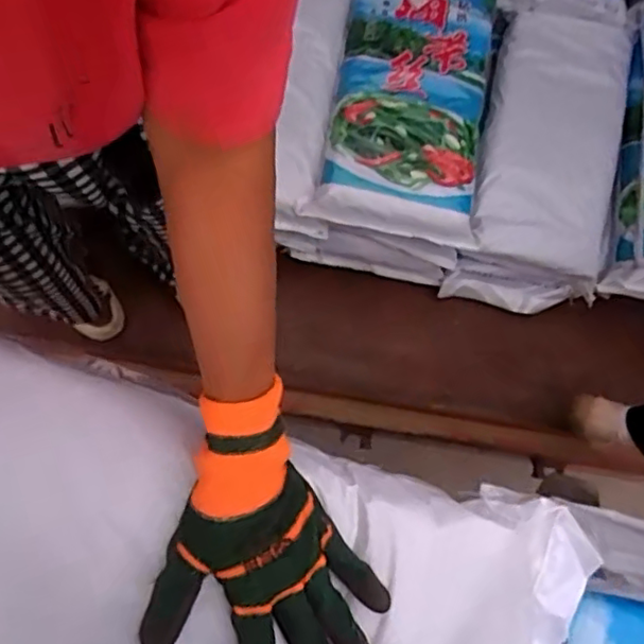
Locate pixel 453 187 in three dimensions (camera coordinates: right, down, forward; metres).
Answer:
(0.217, -0.222, 1.069)

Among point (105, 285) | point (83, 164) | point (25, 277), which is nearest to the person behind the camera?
point (83, 164)

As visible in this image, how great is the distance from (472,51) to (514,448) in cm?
73.5

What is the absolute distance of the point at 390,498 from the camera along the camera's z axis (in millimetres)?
475

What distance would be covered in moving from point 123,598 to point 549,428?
40.06 inches

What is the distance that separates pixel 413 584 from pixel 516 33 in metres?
1.089

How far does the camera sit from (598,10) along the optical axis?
1.170 meters

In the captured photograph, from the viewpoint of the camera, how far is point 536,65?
1207 millimetres

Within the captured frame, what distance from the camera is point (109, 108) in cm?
31.3

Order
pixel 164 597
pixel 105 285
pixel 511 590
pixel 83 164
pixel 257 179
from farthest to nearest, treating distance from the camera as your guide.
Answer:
pixel 105 285
pixel 83 164
pixel 511 590
pixel 164 597
pixel 257 179

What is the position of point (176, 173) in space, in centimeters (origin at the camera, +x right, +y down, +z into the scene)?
(-8.1, -8.3, 36.3)

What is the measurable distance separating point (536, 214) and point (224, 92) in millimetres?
985

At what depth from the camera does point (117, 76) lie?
0.291m

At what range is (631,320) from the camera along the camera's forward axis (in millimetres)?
1297

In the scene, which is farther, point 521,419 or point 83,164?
point 521,419

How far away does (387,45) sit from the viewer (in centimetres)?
109.0

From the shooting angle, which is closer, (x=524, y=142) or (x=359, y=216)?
(x=359, y=216)

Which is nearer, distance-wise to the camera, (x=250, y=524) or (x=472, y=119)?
(x=250, y=524)

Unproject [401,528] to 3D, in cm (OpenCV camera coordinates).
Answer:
(5.6, 14.5, 46.1)

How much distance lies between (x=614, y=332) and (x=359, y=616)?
1.041 metres

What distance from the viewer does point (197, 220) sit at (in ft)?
1.227

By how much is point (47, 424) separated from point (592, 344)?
1.116 m

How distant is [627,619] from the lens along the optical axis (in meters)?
0.551
